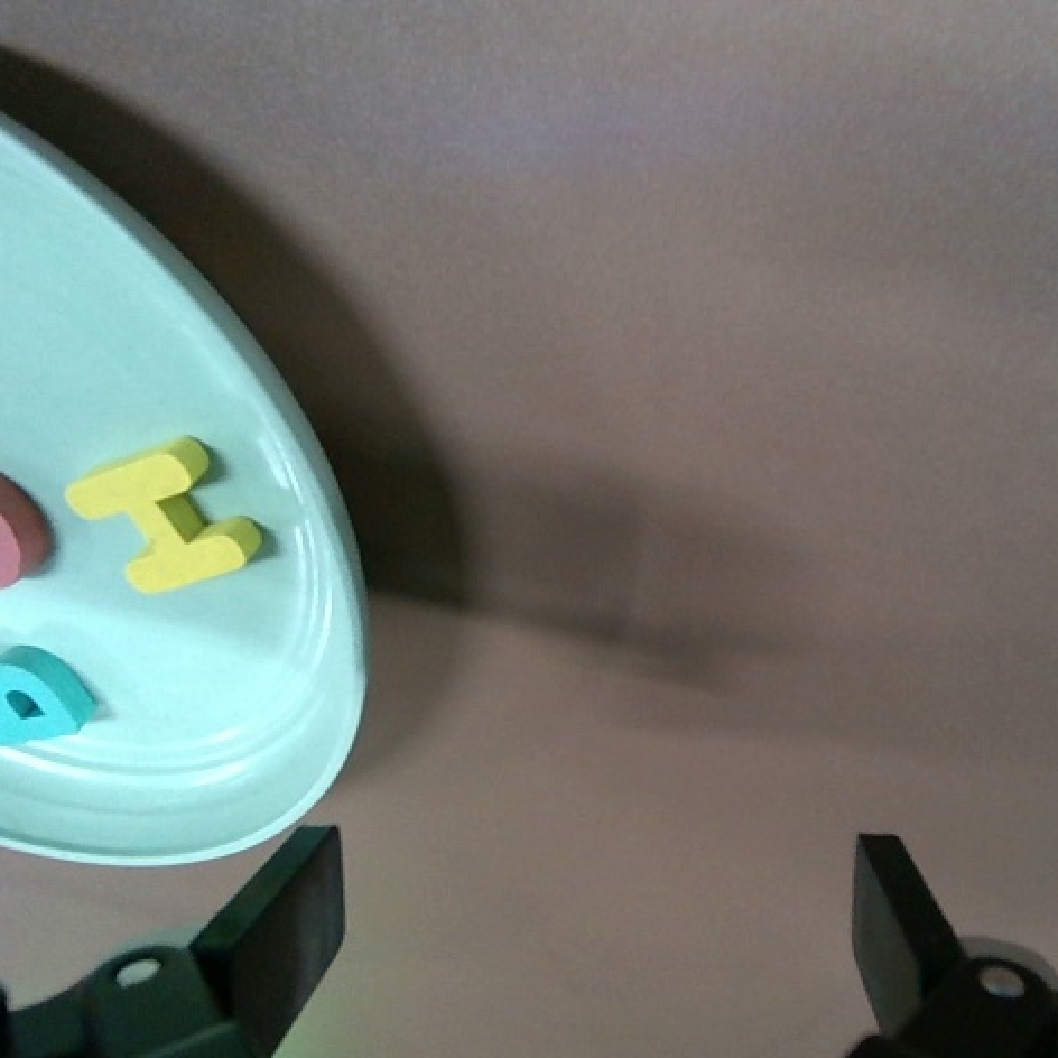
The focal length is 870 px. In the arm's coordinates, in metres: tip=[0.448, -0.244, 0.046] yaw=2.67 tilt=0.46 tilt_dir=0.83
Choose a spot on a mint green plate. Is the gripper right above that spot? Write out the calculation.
Mint green plate: pixel (270, 740)
Going straight down, the gripper lands at: (640, 692)
Error right in the image ≈ -0.094 m
Error up in the image ≈ -0.016 m
Image right, in the arm's axes = (cos(yaw), sin(yaw)) = (cos(2.67), sin(2.67)) = (-0.891, 0.454)
Image up, in the arm's axes = (-sin(yaw), cos(yaw)) = (-0.454, -0.891)
Move = error right × image right + error up × image up = -0.094 × (-0.891, 0.454) + (-0.016) × (-0.454, -0.891) = (0.091, -0.028) m
Target = tip + move = (0.448, -0.244) + (0.091, -0.028) = (0.539, -0.272) m
Distance to move = √(0.091² + (-0.028)²) = 0.095 m
Lined up (within 0.02 m)? 0.095 ≥ 0.02, so no
